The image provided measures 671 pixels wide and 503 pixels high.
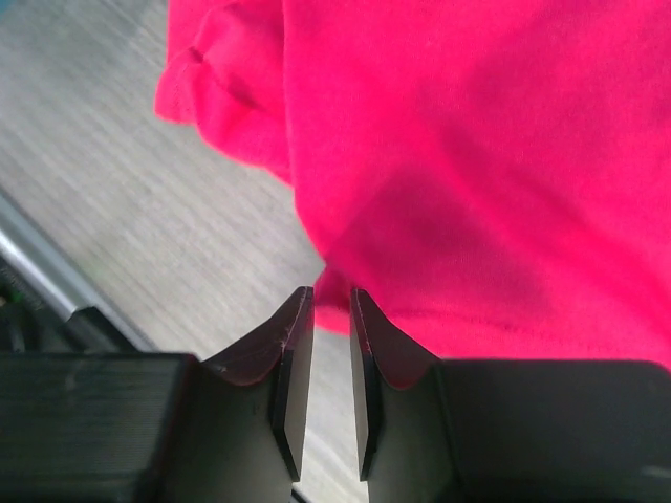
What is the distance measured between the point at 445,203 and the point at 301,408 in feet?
0.274

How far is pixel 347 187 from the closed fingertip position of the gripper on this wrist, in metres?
0.042

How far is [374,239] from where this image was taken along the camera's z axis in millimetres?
154

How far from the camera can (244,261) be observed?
0.181m

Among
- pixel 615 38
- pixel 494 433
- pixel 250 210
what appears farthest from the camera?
pixel 250 210

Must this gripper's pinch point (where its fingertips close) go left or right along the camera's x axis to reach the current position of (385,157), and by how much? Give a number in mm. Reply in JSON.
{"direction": "right", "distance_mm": 20}

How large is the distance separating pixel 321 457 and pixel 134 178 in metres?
0.156

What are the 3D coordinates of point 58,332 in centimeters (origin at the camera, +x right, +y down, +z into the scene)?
(-15.0, 4.4, 21.8)

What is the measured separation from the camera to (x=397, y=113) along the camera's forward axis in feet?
0.474

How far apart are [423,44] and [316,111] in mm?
43

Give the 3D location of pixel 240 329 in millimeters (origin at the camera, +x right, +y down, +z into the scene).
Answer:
(-44, 36, 189)

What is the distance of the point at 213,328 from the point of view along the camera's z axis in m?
0.193

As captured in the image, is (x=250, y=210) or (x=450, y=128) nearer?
(x=450, y=128)

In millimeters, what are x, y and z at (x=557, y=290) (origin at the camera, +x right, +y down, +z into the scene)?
(77, 14, 143)

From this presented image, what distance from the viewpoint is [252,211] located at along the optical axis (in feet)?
0.575

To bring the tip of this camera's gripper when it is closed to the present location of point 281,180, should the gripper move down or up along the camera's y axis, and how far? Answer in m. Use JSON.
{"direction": "up", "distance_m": 0.046}

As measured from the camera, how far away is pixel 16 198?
217 mm

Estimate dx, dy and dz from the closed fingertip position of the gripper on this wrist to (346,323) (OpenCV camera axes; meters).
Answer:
(0.007, 0.011, 0.017)

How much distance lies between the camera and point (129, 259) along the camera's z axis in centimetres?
20.1

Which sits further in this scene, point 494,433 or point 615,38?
point 615,38

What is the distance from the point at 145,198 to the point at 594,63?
18.5 centimetres

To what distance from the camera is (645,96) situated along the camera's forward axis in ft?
0.407

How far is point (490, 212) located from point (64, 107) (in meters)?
0.200

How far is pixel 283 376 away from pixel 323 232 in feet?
0.269

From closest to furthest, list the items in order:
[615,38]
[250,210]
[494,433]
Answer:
1. [494,433]
2. [615,38]
3. [250,210]

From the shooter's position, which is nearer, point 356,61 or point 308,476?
point 356,61

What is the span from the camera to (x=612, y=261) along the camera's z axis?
13.9 cm
